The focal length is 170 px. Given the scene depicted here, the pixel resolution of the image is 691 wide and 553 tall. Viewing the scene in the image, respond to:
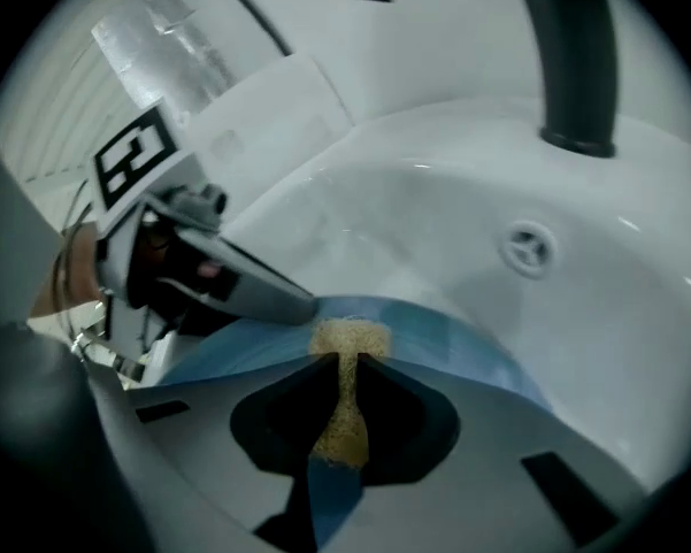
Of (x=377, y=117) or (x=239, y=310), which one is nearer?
(x=239, y=310)

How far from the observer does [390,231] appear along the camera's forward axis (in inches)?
6.93

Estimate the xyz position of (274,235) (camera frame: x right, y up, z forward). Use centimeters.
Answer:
(-10.9, 6.3, 25.0)

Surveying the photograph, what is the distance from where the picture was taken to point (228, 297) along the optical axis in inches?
3.38

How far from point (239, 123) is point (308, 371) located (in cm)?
43.8

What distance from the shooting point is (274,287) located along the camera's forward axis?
0.097 meters

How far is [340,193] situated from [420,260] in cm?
14.9

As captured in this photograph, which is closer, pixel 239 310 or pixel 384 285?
pixel 239 310

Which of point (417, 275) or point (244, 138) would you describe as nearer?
point (417, 275)

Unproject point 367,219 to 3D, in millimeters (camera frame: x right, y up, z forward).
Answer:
(27, 72, 210)

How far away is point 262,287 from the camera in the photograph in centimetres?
9.3

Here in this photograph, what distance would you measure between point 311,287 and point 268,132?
32.8cm

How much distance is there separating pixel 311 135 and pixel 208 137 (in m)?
0.216

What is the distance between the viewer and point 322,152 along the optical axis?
289mm

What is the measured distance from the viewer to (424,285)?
15.2 centimetres

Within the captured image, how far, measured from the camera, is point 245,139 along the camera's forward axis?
267 millimetres

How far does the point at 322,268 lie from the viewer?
0.836 feet
